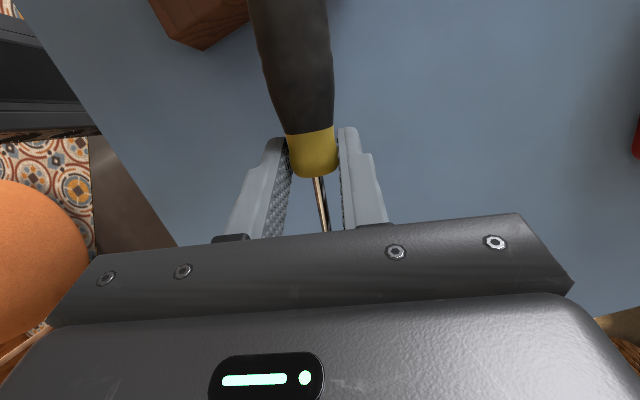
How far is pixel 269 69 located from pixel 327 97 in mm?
27

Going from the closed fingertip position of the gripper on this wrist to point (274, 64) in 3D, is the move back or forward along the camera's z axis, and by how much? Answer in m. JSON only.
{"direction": "back", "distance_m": 0.039}

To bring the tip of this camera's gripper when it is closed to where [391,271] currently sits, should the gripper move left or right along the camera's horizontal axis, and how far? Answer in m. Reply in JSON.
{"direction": "right", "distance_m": 0.018}

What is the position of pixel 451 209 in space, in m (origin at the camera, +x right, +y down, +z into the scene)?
(0.117, 0.008, 0.241)

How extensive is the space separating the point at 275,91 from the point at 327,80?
23 mm

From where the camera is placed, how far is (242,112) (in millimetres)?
236

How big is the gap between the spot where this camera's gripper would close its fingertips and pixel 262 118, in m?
0.106

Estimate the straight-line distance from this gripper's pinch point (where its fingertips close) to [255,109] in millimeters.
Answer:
111

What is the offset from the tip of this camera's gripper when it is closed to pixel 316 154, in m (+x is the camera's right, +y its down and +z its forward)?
(0.001, 0.006, -0.018)

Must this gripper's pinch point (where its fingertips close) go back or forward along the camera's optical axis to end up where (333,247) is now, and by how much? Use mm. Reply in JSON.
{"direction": "back", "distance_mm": 86}

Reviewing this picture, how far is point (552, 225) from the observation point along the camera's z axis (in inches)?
9.26

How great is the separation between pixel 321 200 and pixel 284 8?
0.089 meters

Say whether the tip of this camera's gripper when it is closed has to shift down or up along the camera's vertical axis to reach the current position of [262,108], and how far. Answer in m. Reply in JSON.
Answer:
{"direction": "up", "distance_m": 0.050}

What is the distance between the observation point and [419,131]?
0.224 meters

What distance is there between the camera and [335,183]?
246mm

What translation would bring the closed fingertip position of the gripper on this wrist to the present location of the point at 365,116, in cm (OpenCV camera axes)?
(4.1, -4.1, 7.5)

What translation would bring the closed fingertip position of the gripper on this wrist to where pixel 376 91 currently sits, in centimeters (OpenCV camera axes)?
(4.9, -5.9, 6.9)

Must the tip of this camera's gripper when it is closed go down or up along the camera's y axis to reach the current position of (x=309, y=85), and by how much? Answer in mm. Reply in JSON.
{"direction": "up", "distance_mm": 20}

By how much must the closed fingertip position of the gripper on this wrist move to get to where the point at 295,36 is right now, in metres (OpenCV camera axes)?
(-0.006, -0.035, -0.044)

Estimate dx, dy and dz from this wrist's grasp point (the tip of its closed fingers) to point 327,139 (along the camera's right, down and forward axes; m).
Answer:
(0.007, -0.001, -0.019)
